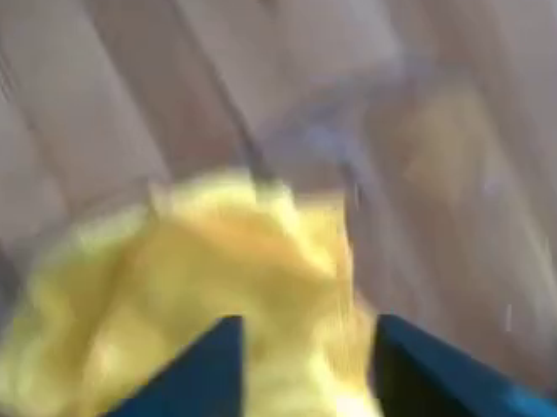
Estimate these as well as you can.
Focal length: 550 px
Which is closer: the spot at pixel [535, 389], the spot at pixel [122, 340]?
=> the spot at pixel [122, 340]
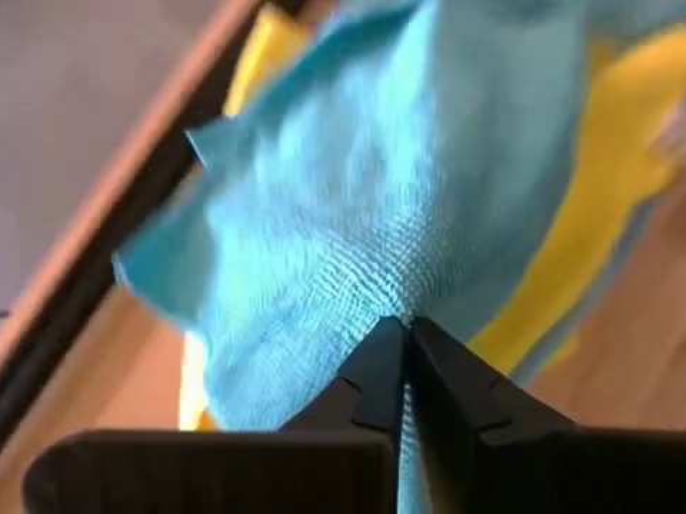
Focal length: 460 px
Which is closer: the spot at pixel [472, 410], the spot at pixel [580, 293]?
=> the spot at pixel [472, 410]
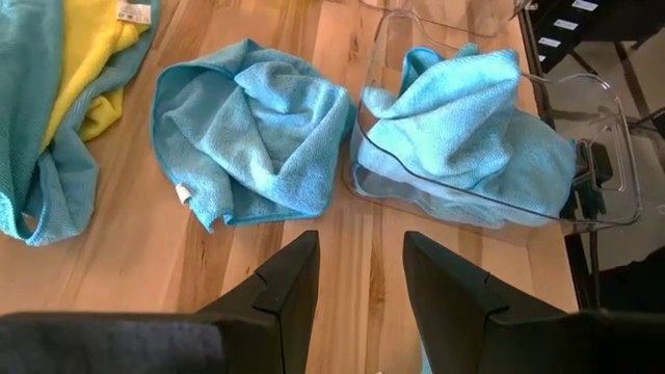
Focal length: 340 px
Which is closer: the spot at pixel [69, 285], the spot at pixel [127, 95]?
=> the spot at pixel [69, 285]
